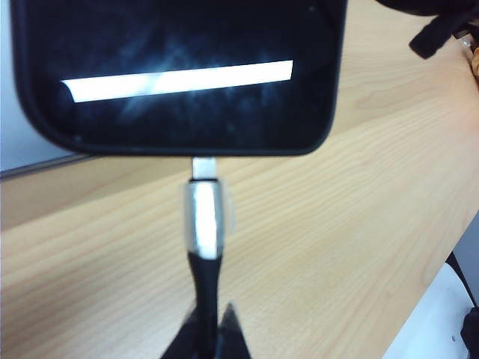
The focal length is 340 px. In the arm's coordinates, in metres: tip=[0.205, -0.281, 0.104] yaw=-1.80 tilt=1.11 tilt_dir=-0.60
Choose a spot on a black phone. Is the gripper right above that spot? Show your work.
Black phone: at (213, 78)
Spot straight below the gripper: (120, 329)
Offset right in the picture ≈ -0.026 m, ignoring height (the point only appears right of the landing spot because of the viewpoint)
Offset up in the picture ≈ 0.044 m
Picture right, in the arm's axes = (cos(yaw), sin(yaw)) = (cos(-1.80), sin(-1.80)) = (-0.227, -0.974)
Picture up, in the arm's axes = (-sin(yaw), cos(yaw)) = (0.974, -0.227)
Move = offset right × picture right + offset up × picture up = -0.026 × (-0.227, -0.974) + 0.044 × (0.974, -0.227) = (0.049, 0.015) m
Goal = tip + move = (0.205, -0.281) + (0.049, 0.015) = (0.254, -0.266) m
Distance to move = √(0.049² + 0.015²) = 0.051 m
Lined up (within 0.02 m)? 0.051 ≥ 0.02, so no
